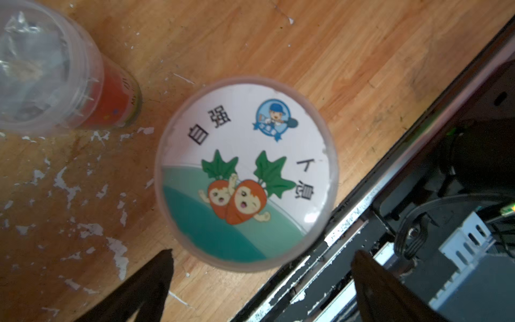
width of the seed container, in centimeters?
8.2 cm

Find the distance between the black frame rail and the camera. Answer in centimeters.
17.2 cm

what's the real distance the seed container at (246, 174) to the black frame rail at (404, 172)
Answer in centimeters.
17.1 cm

